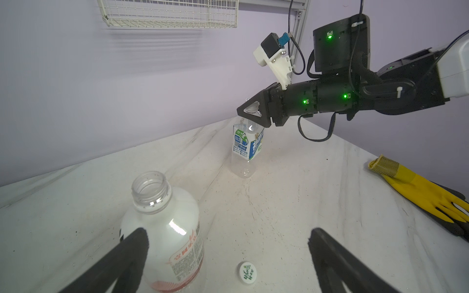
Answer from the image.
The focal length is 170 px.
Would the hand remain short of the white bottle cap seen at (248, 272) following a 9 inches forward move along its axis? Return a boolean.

false

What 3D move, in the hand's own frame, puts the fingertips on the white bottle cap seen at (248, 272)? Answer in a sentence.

It's 1.1 inches to the right, 8.4 inches down and 3.6 inches forward in the gripper's frame.

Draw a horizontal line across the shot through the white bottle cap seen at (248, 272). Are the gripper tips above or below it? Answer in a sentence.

In the shot, the gripper tips are above the white bottle cap seen at (248, 272).

